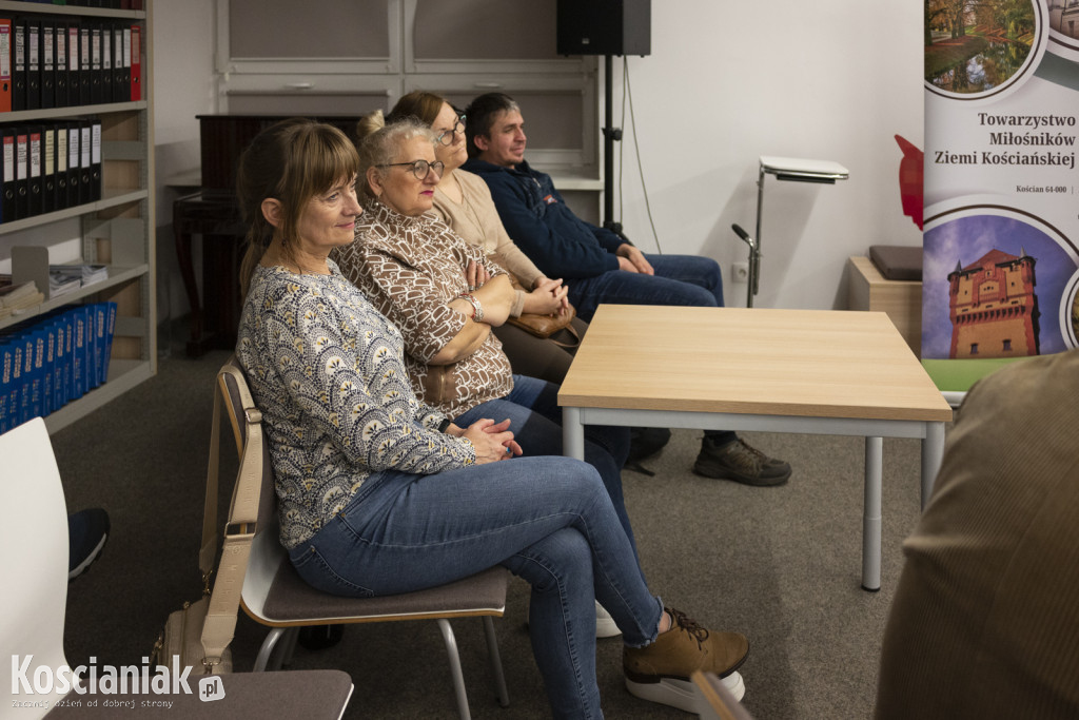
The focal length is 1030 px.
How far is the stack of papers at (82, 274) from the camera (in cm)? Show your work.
Edges: (49, 273), (108, 275)
True size ≈ 23.1 cm
Size in the image = sqrt((108 - 49)^2 + (275 - 273)^2) = 59 px
Depth = focal length * true size / size in the image = 1030 * 23.1 / 59 = 403.3 cm
